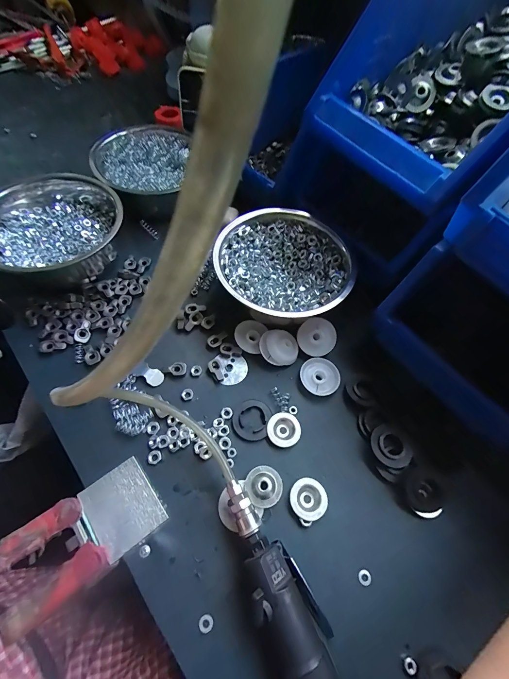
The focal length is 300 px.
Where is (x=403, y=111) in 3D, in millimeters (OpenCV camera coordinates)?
(184, -281, 365)

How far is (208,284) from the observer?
0.442 m

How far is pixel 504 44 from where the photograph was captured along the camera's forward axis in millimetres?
327

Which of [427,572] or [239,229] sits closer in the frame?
[427,572]

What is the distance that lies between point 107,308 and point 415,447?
1.391 feet

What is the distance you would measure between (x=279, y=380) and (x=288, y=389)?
0.017m

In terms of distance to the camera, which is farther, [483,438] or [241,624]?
[483,438]

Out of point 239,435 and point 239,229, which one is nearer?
point 239,435

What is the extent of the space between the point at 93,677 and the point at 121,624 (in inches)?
1.71

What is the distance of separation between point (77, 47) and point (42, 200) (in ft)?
1.235

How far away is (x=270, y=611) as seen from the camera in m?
0.240

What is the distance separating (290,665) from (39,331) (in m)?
0.436

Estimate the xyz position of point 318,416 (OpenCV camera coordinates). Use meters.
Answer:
(0.077, 0.094, 0.357)

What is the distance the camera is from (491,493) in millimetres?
300

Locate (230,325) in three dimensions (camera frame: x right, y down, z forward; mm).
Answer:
(-32, -19, 398)

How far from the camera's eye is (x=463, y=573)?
0.924ft

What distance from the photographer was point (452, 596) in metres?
0.274

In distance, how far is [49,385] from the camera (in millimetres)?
377

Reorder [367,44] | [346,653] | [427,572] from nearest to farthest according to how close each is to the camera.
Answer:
1. [346,653]
2. [427,572]
3. [367,44]

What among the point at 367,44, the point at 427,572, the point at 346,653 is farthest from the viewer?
the point at 367,44

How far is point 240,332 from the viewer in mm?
393

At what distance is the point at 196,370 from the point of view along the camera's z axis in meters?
0.376

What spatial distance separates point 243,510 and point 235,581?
7.1 cm
